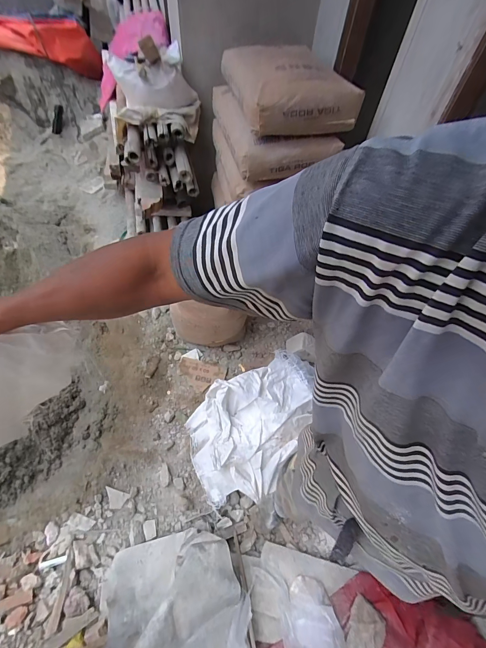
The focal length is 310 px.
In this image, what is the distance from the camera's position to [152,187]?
1405 mm

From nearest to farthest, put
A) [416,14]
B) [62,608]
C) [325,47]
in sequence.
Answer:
[416,14] < [62,608] < [325,47]

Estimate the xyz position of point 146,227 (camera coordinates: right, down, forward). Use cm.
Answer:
(-47.3, -47.2, 153.6)

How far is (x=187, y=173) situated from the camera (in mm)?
1383

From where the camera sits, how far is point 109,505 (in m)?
1.215

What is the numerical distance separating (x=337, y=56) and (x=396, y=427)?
5.236ft

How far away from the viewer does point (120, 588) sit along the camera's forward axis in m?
0.998

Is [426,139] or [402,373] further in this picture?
[402,373]

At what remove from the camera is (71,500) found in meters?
1.226

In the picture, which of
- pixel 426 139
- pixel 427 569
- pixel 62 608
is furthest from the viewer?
pixel 62 608

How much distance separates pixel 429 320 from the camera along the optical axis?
0.676 feet

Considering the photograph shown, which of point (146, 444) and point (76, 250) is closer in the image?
point (146, 444)

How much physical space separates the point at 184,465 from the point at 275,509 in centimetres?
39.2

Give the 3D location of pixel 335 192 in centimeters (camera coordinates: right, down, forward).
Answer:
(6.2, -8.7, 21.1)

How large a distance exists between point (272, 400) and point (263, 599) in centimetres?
63.1

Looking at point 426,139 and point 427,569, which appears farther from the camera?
point 427,569

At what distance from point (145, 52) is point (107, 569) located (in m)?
1.912

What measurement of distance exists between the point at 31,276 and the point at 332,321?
192.6cm

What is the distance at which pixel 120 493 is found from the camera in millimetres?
1234

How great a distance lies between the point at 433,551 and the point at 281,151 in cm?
107.2

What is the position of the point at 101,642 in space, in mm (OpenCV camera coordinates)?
(-432, 972, 949)

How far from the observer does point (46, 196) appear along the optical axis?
219.6 cm

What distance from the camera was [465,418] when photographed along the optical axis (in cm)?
22.5
